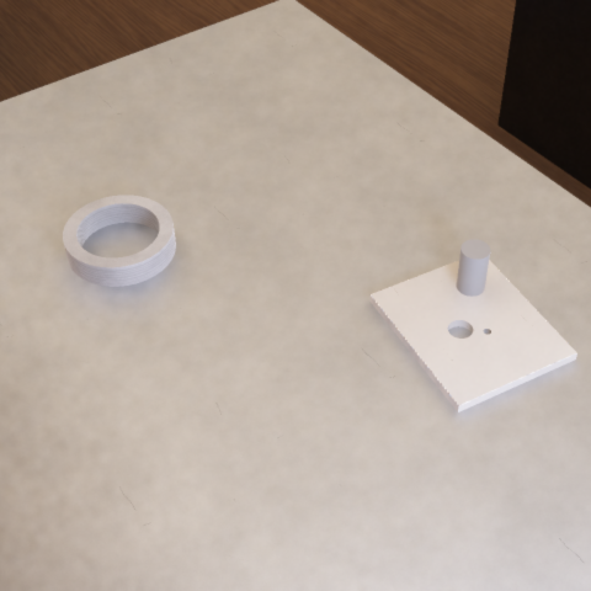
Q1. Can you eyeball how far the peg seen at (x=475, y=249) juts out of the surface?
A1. 5 cm.

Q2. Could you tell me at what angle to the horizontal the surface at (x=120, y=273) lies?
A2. 89°.

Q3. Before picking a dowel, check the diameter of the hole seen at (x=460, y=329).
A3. 2 cm.

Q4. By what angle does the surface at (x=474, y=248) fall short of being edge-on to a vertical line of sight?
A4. 90°.

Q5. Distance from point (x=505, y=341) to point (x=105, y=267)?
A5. 36 cm.

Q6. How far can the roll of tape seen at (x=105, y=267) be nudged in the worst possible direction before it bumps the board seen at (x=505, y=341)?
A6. 19 cm.

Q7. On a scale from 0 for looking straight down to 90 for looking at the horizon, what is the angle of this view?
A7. 45°.

